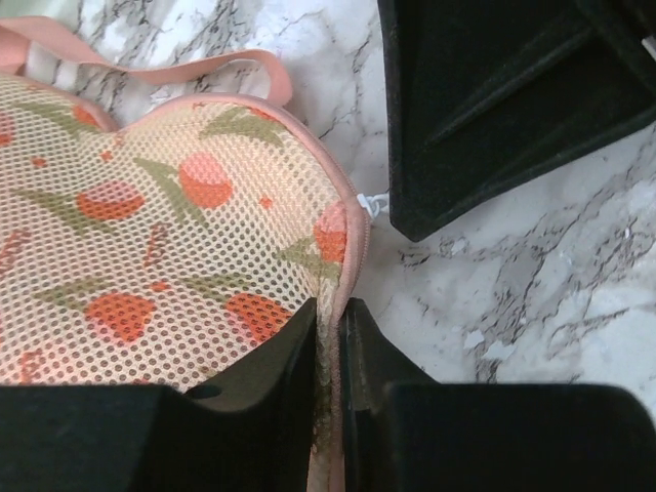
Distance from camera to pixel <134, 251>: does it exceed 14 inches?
No

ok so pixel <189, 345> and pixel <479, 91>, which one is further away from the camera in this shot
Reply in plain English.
Pixel <189, 345>, it's more distant.

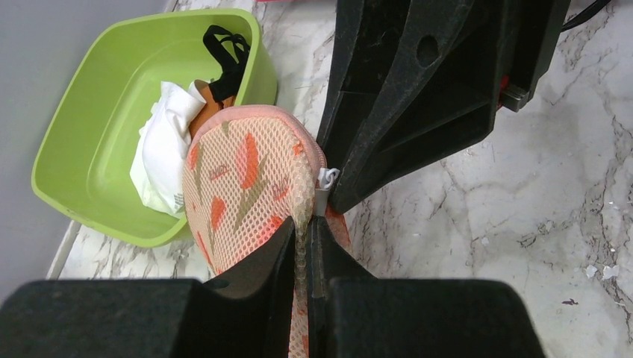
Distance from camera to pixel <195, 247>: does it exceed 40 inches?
No

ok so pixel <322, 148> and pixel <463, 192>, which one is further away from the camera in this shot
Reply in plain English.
Pixel <463, 192>, it's more distant.

